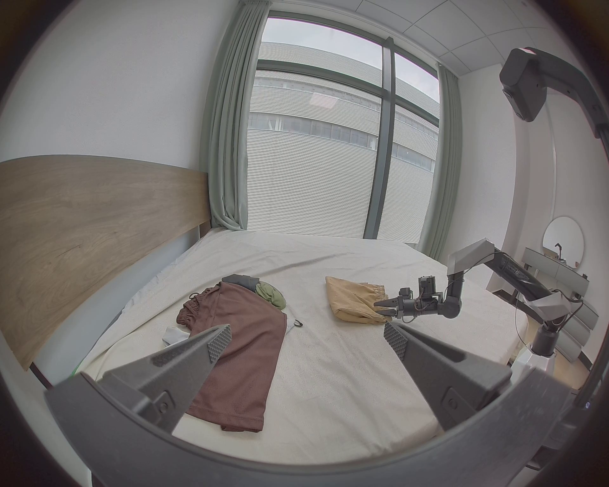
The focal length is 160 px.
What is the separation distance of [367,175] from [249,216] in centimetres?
128.6

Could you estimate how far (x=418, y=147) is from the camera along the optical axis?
152.5 centimetres

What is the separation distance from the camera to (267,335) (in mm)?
392

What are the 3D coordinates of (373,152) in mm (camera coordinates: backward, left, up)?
(-1550, -747, 985)

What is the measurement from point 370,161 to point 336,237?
917 millimetres

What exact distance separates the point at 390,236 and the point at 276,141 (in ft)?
5.137

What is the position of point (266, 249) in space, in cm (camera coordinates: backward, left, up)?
(-103.8, 23.8, -3.4)

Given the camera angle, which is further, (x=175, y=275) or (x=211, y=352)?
(x=175, y=275)

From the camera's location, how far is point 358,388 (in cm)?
28.9

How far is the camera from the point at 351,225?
176.3 cm

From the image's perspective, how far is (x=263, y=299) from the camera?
1.745 feet

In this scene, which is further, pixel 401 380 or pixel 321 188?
pixel 321 188

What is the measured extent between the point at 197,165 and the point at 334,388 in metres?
1.461

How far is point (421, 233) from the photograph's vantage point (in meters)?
1.790

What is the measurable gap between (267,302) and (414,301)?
0.479 meters

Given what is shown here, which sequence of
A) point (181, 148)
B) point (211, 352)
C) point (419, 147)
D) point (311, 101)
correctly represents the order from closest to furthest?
point (211, 352) → point (181, 148) → point (311, 101) → point (419, 147)

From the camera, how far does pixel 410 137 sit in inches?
58.01

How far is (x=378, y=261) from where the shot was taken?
105.6cm

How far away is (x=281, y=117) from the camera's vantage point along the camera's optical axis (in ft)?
4.133

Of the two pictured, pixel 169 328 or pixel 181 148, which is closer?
pixel 169 328

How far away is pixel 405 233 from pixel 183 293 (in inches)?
85.25

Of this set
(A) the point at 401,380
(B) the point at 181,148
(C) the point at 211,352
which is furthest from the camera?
(B) the point at 181,148

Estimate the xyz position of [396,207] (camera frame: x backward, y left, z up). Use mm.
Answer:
(-1701, -1055, 422)
